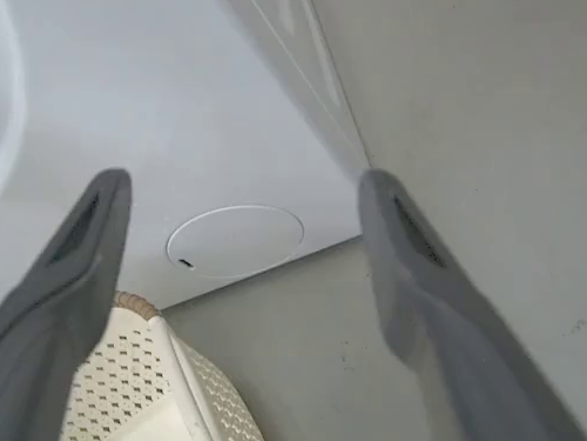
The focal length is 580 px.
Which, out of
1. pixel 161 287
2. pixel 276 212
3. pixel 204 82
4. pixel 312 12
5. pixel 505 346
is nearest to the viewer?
pixel 505 346

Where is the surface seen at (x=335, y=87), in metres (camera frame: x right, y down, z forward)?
(0.039, -0.129, 0.555)

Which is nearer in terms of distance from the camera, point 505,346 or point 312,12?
point 505,346

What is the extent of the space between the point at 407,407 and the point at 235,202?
0.658 ft

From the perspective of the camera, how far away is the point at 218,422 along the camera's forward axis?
1.151ft

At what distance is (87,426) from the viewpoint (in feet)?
1.700

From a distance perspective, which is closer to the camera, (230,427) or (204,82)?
(204,82)

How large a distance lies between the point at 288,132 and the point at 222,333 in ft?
0.805

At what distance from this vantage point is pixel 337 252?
0.541m

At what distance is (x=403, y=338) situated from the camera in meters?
0.091

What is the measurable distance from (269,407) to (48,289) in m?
0.447

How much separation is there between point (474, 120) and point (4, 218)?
1.350ft

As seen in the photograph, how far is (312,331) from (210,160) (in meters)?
0.204

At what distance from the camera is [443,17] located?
616mm

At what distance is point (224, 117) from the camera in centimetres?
34.8

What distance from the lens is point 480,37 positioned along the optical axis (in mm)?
585

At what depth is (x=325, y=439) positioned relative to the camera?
0.474m

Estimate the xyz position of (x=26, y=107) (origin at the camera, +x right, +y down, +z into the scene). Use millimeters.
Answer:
(-153, -64, 310)

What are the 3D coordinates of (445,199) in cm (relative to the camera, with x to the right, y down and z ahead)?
(13.0, -2.0, 52.5)

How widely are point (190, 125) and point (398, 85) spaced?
318mm

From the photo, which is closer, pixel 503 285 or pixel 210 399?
pixel 210 399

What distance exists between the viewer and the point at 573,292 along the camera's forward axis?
1.481 feet

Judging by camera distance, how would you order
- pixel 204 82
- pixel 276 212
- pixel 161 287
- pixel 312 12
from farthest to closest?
pixel 312 12 → pixel 161 287 → pixel 276 212 → pixel 204 82
